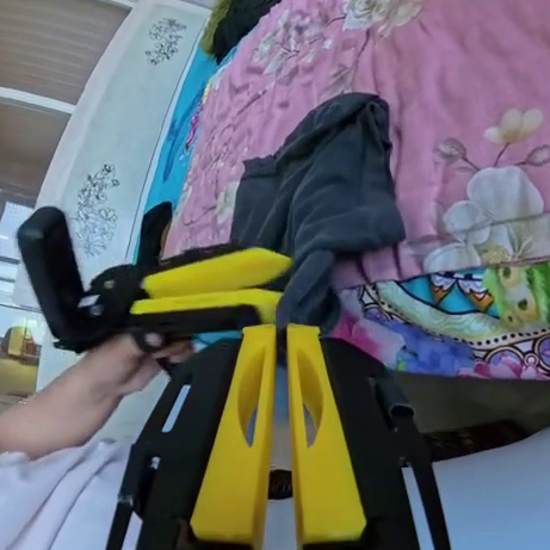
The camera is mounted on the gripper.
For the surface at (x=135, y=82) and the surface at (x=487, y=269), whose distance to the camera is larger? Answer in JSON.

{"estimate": "surface at (x=135, y=82)"}

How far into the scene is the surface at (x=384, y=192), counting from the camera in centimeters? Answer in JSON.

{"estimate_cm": 28.9}

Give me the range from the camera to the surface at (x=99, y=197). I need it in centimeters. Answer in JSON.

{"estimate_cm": 140.6}

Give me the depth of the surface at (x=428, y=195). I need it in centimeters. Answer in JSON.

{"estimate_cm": 25.2}

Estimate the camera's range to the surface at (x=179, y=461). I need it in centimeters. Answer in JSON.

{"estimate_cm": 6.6}

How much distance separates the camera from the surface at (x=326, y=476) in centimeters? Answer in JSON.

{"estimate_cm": 6.3}

